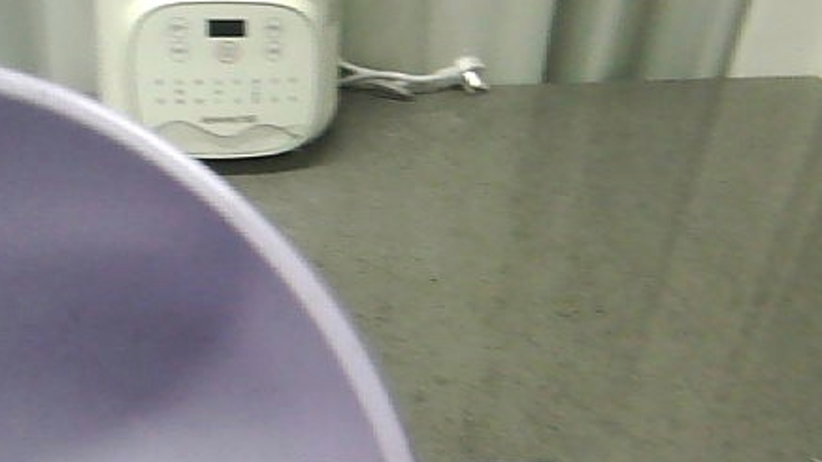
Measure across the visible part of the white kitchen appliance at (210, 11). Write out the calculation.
True size: about 18.9 cm
Endpoints: (95, 11), (336, 11)
Size in pixels = 336 - 95 = 241 px
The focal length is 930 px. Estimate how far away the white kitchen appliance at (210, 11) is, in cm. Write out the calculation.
Depth = focal length * true size / size in pixels = 930 * 18.9 / 241 = 72.9 cm
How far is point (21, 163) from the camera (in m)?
0.12
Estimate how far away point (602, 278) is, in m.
0.73
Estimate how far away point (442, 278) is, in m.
0.70
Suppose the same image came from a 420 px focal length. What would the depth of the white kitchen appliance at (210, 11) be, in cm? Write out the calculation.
Depth = focal length * true size / size in pixels = 420 * 18.9 / 241 = 32.9 cm
